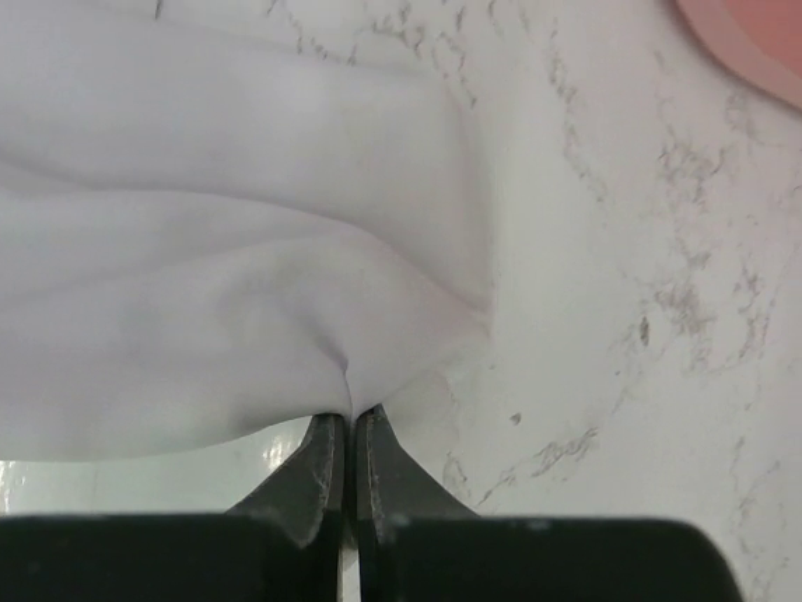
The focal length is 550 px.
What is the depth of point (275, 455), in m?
0.22
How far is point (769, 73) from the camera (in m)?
0.25
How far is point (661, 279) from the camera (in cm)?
26.7
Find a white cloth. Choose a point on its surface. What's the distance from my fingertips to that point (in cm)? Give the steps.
Where the fingertips would meet: at (352, 413), depth ≈ 14.9 cm
White cloth: at (192, 238), depth ≈ 18.8 cm
Ahead = object depth - fingertip depth = 18.8 - 14.9 = 3.9 cm
Right of the fingertips ≈ -5.6 cm
Down from the fingertips ≈ -5.5 cm
Straight-line distance = sqrt(ahead^2 + right^2 + down^2) = sqrt(3.9^2 + (-5.6)^2 + (-5.5)^2) = 8.8 cm
